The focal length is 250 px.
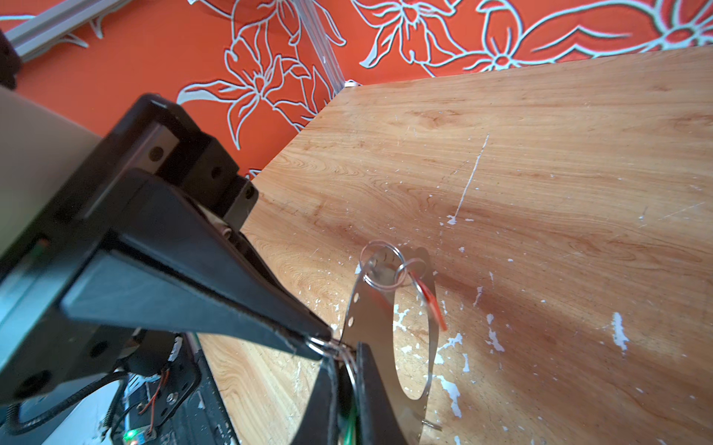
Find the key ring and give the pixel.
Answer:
(366, 279)

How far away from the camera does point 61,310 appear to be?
0.247 feet

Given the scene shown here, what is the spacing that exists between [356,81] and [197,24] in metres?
0.45

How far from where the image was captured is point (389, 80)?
742mm

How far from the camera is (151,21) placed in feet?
1.79

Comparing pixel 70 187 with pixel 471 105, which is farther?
pixel 471 105

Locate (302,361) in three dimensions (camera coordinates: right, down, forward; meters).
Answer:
(-0.057, 0.164, 0.305)

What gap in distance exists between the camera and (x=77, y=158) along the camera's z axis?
0.10 meters

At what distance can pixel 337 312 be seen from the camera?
326 mm

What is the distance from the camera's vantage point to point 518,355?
0.22m

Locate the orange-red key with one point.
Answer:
[429, 299]

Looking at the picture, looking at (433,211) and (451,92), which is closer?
(433,211)

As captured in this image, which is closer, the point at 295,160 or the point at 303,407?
the point at 303,407

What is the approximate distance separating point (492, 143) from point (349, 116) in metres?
0.40

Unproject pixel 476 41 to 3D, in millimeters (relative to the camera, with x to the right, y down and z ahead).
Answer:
(271, -348, 529)

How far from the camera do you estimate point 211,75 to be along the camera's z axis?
639mm

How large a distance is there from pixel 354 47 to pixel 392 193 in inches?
21.25

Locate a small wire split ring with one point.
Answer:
(328, 345)

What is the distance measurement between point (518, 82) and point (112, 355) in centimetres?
61.0

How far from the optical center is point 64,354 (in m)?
0.08
